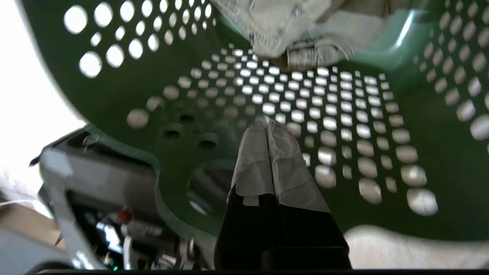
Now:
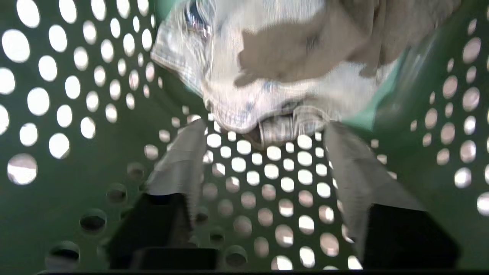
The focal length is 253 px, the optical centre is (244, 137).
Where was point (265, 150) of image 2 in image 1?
[290, 73]
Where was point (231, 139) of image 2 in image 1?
[265, 65]
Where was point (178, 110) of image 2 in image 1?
[227, 46]
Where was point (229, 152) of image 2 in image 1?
[263, 72]
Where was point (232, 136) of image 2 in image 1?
[265, 63]
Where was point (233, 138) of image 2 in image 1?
[266, 64]
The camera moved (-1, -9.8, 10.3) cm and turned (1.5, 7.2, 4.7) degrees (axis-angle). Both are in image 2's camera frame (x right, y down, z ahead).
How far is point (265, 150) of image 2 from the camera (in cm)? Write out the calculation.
Match in image 1: (290, 73)
Lens distortion: small
Corrected for the turn = (290, 73) rotated by (-1.5, -7.2, -4.7) degrees = (253, 79)
Disparity in y = 79 - 150 = -71 px
Pixels from centre = 79 - 137 = -58 px
Depth = (focal length * move down - pixels from centre * move ahead) / disparity = (253 * (-9.8) - (-58) * 10.3) / (-71) = (-2479.4 - (-597.4)) / (-71) = -1882 / (-71) = 26.5 cm
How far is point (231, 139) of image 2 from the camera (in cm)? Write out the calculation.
Match in image 1: (265, 65)
Lens distortion: small
Corrected for the turn = (265, 65) rotated by (-1.5, -7.2, -4.7) degrees = (227, 72)
Disparity in y = 72 - 139 = -67 px
Pixels from centre = 72 - 137 = -65 px
Depth = (focal length * move down - pixels from centre * move ahead) / disparity = (253 * (-9.8) - (-65) * 10.3) / (-67) = (-2479.4 - (-669.5)) / (-67) = -1809.9 / (-67) = 27.0 cm
